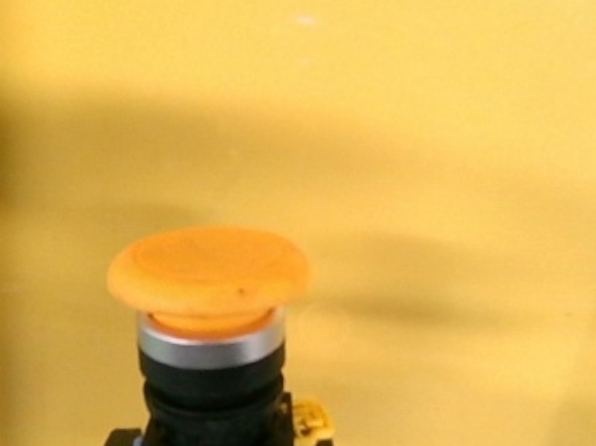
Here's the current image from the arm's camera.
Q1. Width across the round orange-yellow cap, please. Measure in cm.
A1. 4.0 cm

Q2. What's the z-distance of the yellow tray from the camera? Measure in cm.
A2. 18.0 cm

